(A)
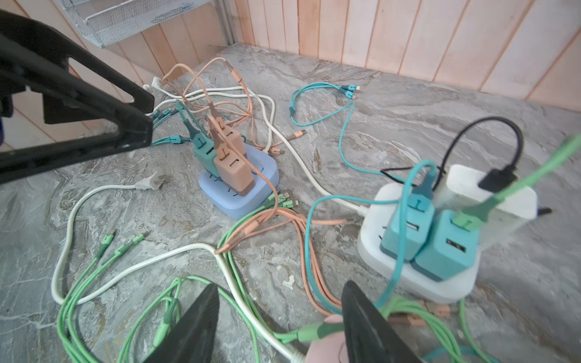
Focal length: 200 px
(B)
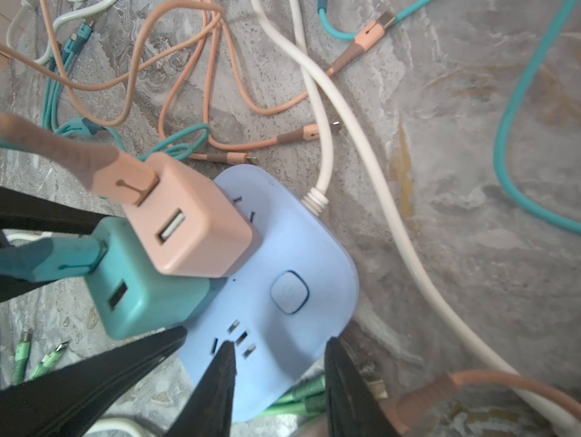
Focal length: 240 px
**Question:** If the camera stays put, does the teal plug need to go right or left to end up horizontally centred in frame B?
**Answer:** Right

